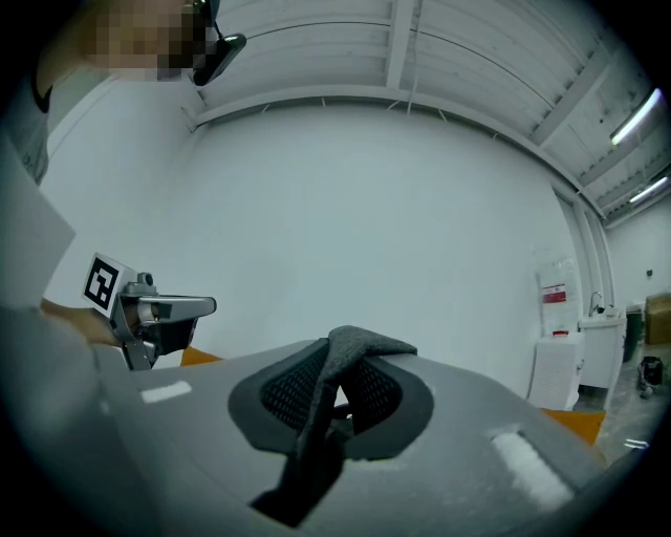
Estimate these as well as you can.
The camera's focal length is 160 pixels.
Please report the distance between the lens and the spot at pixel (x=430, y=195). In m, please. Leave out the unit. 0.753
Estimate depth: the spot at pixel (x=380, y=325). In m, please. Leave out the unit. 0.614
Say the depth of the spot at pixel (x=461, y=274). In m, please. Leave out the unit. 0.641
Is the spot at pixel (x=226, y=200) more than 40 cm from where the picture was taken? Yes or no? yes
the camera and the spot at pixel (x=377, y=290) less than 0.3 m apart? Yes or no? no
